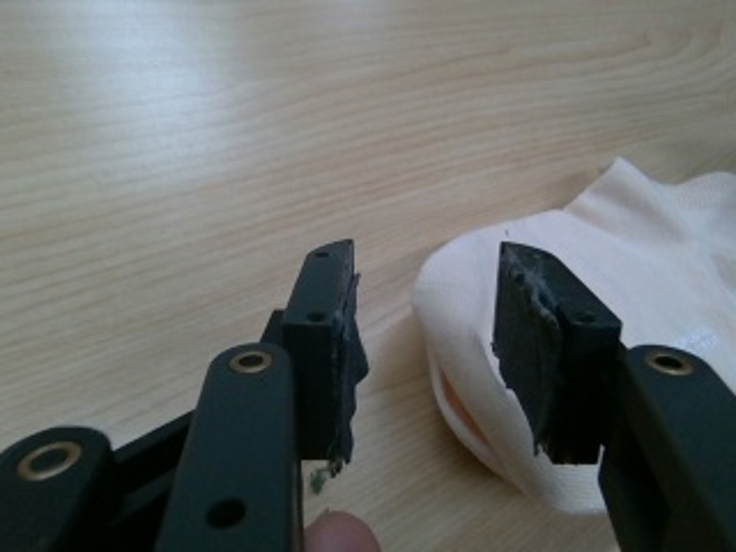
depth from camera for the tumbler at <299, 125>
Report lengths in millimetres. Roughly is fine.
Not in this picture
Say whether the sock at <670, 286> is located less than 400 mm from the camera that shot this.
Yes
